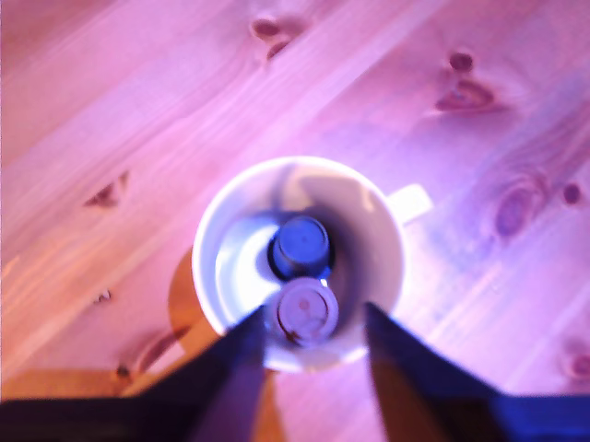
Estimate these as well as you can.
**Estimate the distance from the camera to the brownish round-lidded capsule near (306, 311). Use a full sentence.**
The camera sees the brownish round-lidded capsule near (306, 311) at a depth of 18.9 cm.

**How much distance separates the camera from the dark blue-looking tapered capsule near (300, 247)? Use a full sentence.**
Measured from the camera, the dark blue-looking tapered capsule near (300, 247) is 19.4 cm away.

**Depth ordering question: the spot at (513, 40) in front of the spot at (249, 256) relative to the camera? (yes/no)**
no

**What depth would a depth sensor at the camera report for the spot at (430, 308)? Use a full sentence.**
The camera is separated from the spot at (430, 308) by 23.9 cm.

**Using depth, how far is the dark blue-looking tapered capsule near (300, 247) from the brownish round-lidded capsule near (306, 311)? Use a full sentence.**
The dark blue-looking tapered capsule near (300, 247) and the brownish round-lidded capsule near (306, 311) sit about 3.0 cm from each other.

